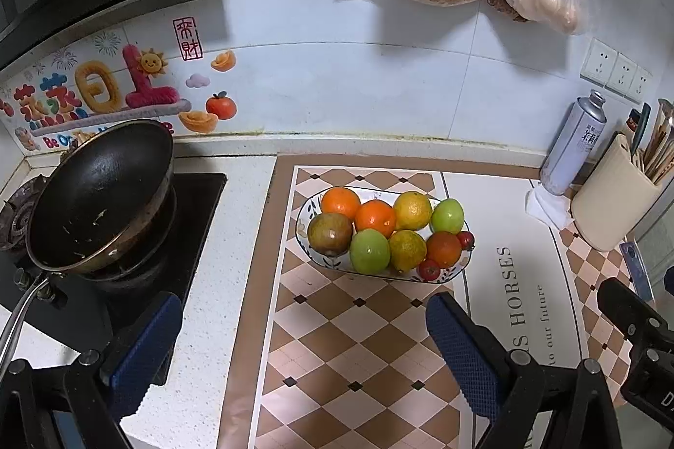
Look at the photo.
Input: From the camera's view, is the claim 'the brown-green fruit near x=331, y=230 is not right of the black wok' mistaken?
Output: Yes
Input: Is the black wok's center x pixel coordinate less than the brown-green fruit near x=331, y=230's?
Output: Yes
